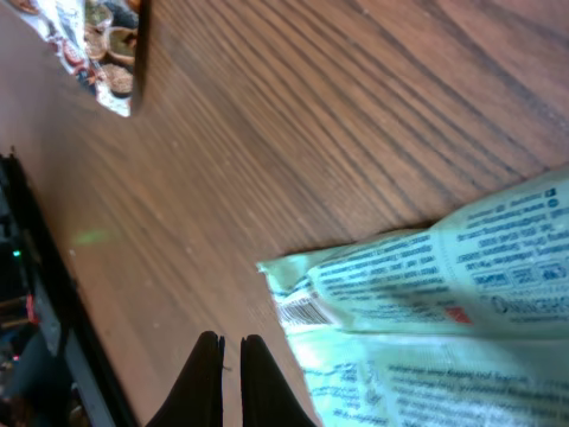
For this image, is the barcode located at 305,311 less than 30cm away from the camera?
yes
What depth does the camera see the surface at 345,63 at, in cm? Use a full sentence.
The surface at 345,63 has a depth from the camera of 12.8cm.
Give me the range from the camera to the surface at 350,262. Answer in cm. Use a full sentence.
In this image, the depth of the surface at 350,262 is roughly 13.4cm.
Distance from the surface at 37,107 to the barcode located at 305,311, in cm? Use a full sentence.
In the real scene, the barcode located at 305,311 and the surface at 37,107 are separated by 35.2cm, point to point.
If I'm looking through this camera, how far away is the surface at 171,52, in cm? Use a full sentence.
Along the camera's viewing axis, the surface at 171,52 is 19.0cm out.
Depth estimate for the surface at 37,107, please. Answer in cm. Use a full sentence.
Looking through the camera, the surface at 37,107 is about 35.3cm away.
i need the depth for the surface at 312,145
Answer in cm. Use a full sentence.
The distance between the lens and the surface at 312,145 is 14.2cm.
